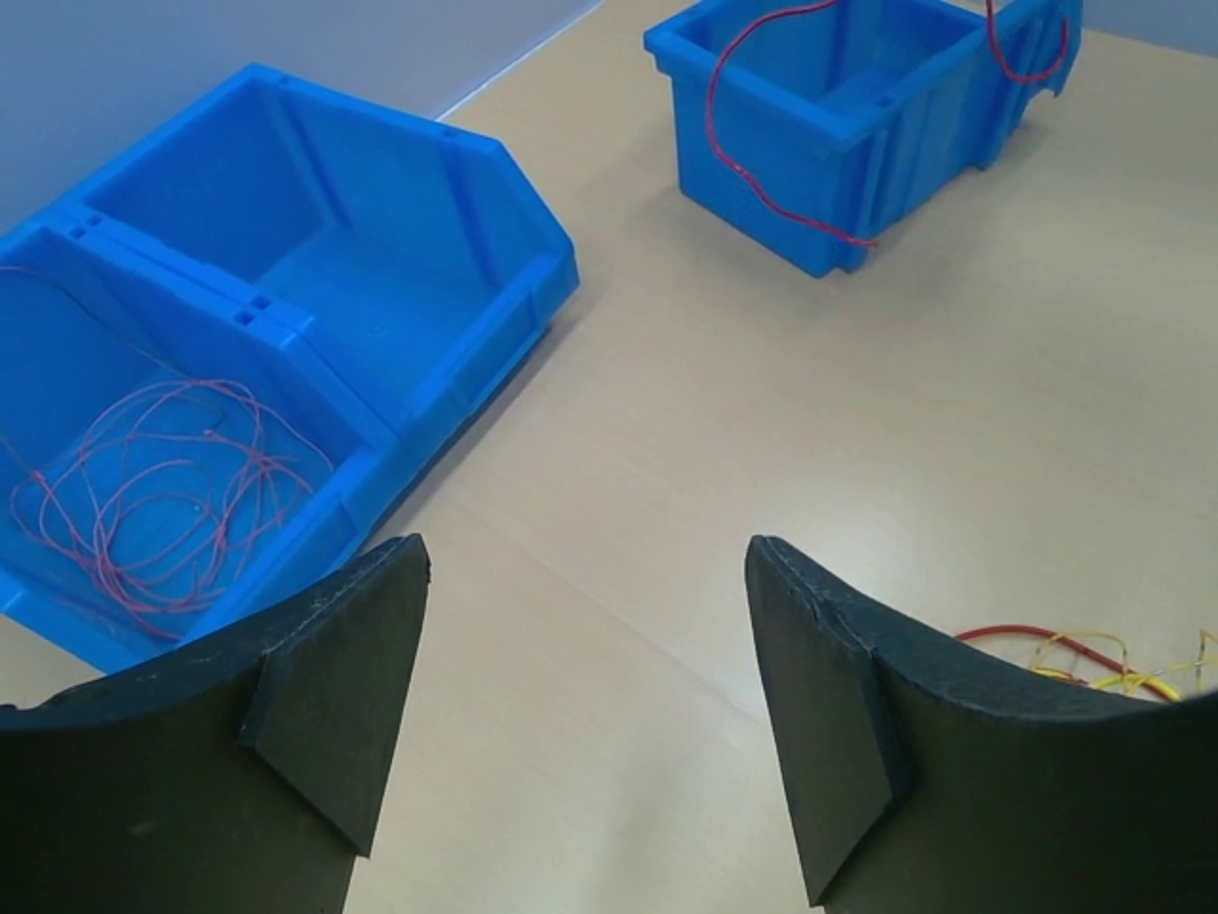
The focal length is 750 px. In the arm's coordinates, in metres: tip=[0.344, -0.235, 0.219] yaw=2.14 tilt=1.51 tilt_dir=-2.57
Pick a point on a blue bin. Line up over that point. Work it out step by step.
Blue bin: at (155, 324)
Spot straight below the gripper: (664, 785)
Error right in the image ~ -0.269 m
Error up in the image ~ 0.234 m
Image right, in the arm's axes = (cos(yaw), sin(yaw)) = (cos(2.14), sin(2.14)) = (-0.539, 0.842)
Image up, in the arm's axes = (-sin(yaw), cos(yaw)) = (-0.842, -0.539)
Move = error right * image right + error up * image up = -0.269 * (-0.539, 0.842) + 0.234 * (-0.842, -0.539) = (-0.052, -0.353) m
Goal = tip + move = (0.344, -0.235) + (-0.052, -0.353) = (0.292, -0.588) m
Length of the move = sqrt((-0.052)**2 + (-0.353)**2) = 0.357 m
Lined up before moving (within 0.02 m)? 0.357 >= 0.02, so no
